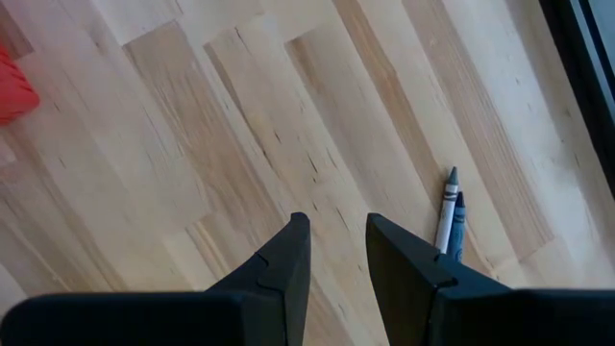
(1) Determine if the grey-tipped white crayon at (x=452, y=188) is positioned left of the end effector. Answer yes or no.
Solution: no
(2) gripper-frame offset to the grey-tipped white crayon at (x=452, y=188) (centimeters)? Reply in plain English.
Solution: In the gripper's frame, the offset from the fingertips to the grey-tipped white crayon at (x=452, y=188) is 9.0 centimeters to the right, 3.5 centimeters down and 11.3 centimeters forward.
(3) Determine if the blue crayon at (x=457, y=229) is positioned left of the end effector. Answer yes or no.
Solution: no
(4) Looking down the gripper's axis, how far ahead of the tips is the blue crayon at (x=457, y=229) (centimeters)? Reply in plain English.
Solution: In the gripper's forward direction, the gap from the tips to the blue crayon at (x=457, y=229) measures 10.6 centimeters.
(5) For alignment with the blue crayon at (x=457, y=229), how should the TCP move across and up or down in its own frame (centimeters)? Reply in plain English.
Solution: The in-plane displacement from the gripper axis to the blue crayon at (x=457, y=229) amounts to 9.7 centimeters to the right and 6.4 centimeters down.
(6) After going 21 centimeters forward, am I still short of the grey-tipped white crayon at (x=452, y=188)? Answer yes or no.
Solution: no
